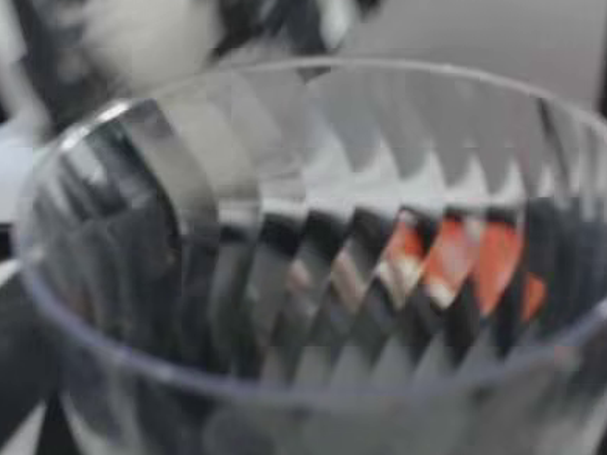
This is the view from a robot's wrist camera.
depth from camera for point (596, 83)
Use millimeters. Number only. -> 965
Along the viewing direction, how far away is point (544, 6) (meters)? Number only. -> 0.936
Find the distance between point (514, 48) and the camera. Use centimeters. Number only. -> 95.7
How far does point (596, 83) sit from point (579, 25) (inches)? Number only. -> 2.4
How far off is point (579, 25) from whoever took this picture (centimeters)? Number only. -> 94.2
